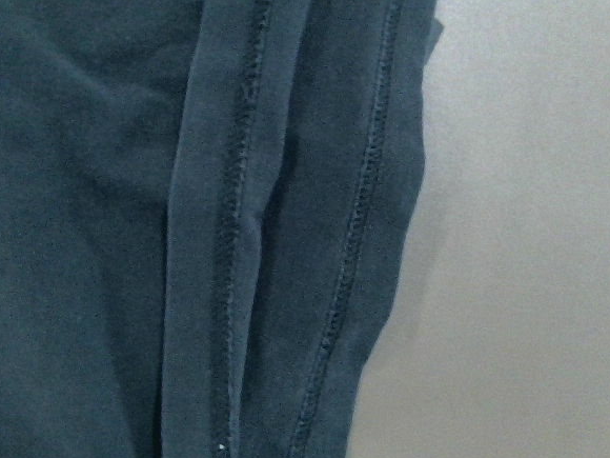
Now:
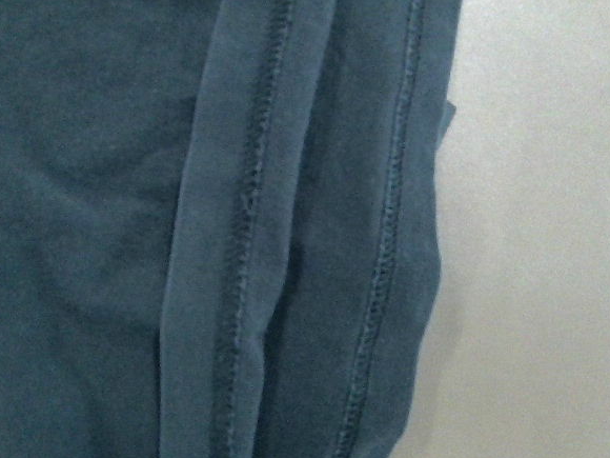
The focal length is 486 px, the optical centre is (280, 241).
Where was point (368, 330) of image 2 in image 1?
[357, 216]
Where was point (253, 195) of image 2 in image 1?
[254, 85]
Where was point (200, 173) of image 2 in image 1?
[206, 66]
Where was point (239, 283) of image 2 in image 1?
[239, 164]
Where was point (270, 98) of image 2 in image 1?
[271, 1]
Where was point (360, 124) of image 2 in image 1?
[352, 29]
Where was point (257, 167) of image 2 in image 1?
[257, 60]
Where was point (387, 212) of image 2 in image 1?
[376, 108]
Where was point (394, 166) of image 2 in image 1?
[383, 68]
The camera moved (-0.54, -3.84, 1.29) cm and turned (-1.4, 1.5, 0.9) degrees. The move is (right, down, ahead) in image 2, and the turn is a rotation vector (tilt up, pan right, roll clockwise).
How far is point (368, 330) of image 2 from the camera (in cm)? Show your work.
Match in image 1: (357, 216)
Lens distortion: small
With the camera's turn undone = (357, 216) rotated by (1.4, -1.5, -0.9) degrees = (344, 203)
Disparity in y = 203 - 330 = -127 px
Pixels from centre = 203 - 241 = -38 px
Depth = (focal length · move down - pixels from centre · move ahead) / disparity = (486 · (-3.84) - (-38) · 1.29) / (-127) = (-1866.24 - (-49.02)) / (-127) = -1817.22 / (-127) = 14.3 cm
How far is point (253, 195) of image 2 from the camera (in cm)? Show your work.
Match in image 1: (254, 85)
Lens distortion: small
With the camera's turn undone = (254, 85) rotated by (1.4, -1.5, -0.9) degrees = (238, 72)
Disparity in y = 72 - 195 = -123 px
Pixels from centre = 72 - 241 = -169 px
Depth = (focal length · move down - pixels from centre · move ahead) / disparity = (486 · (-3.84) - (-169) · 1.29) / (-123) = (-1866.24 - (-218.01)) / (-123) = -1648.23 / (-123) = 13.4 cm
